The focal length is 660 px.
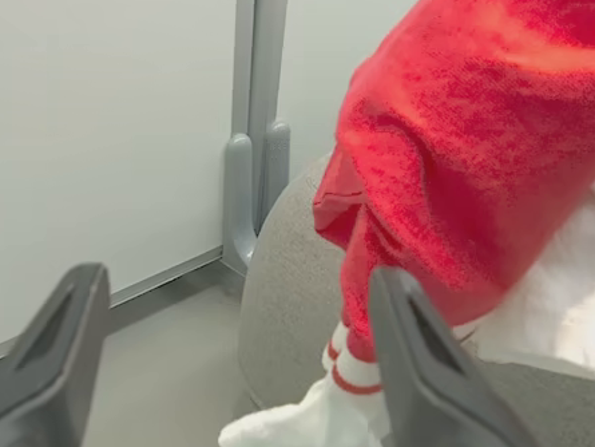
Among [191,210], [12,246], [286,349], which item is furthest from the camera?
[191,210]

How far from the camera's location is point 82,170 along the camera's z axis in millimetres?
668

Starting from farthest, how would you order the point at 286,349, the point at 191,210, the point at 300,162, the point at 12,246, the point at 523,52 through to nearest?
1. the point at 300,162
2. the point at 191,210
3. the point at 12,246
4. the point at 286,349
5. the point at 523,52

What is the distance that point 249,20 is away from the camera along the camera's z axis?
767 millimetres

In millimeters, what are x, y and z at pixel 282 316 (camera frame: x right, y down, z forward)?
(-12, 76, 538)

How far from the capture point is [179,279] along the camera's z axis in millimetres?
938

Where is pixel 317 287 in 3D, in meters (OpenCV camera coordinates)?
(0.015, 0.049, 0.506)

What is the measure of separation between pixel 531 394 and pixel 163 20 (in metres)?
0.498

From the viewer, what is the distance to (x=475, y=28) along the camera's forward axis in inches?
5.98

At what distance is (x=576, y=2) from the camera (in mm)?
151

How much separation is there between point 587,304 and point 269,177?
707 mm

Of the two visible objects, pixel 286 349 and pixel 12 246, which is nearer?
pixel 286 349

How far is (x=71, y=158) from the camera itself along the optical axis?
653 mm

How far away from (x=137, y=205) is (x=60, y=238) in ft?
0.331

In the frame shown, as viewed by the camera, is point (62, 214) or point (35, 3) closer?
point (35, 3)

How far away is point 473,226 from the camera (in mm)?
165

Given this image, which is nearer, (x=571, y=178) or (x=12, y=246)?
(x=571, y=178)

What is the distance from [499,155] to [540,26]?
1.15 inches

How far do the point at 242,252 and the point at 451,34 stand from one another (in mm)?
729

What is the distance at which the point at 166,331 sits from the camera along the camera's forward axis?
83.8 cm

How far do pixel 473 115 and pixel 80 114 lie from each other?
55.8cm

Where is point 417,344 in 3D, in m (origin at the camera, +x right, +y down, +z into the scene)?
(0.016, 0.017, 0.091)

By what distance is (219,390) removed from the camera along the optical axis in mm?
759
